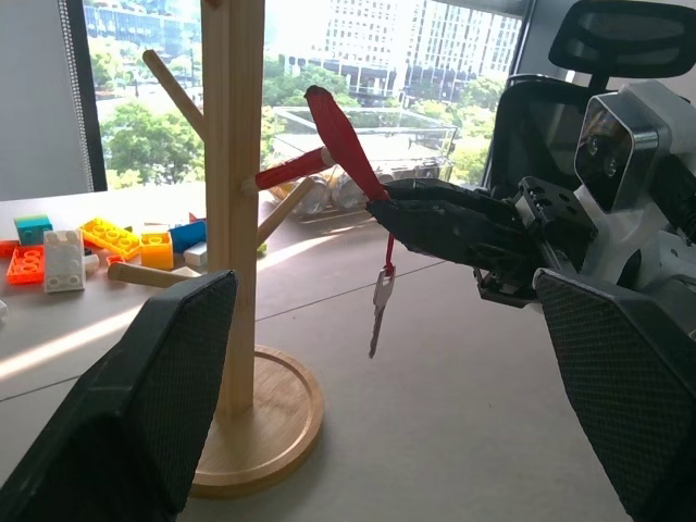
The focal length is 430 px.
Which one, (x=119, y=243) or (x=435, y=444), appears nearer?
(x=435, y=444)

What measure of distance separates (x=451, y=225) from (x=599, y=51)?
948 millimetres

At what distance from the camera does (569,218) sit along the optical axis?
0.635 feet

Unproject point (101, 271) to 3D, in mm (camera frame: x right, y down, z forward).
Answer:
(-269, 9, 461)

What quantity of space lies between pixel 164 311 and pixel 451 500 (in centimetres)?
25.6

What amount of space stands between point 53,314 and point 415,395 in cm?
33.4

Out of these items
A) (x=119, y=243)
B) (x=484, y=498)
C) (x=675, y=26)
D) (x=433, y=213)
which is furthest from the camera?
(x=675, y=26)

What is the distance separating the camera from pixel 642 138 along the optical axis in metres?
0.16

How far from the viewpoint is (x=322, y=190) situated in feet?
2.04

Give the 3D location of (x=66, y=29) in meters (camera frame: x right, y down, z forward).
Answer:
(-0.465, -0.384, 0.695)

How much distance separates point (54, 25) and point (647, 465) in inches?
35.89

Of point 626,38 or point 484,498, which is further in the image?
point 626,38

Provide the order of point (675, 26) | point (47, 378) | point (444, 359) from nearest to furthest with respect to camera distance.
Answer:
point (47, 378), point (444, 359), point (675, 26)

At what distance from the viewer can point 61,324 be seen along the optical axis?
378 millimetres

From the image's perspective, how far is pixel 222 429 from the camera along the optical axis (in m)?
0.28

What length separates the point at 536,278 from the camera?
99mm

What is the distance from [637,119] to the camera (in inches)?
6.63

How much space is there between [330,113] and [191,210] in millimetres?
515

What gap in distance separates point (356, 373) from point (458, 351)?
0.347 ft

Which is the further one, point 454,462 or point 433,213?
point 454,462

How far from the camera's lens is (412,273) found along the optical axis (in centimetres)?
54.1

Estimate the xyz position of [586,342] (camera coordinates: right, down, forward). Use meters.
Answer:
(0.046, 0.015, 0.082)

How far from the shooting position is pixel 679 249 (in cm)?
21.5
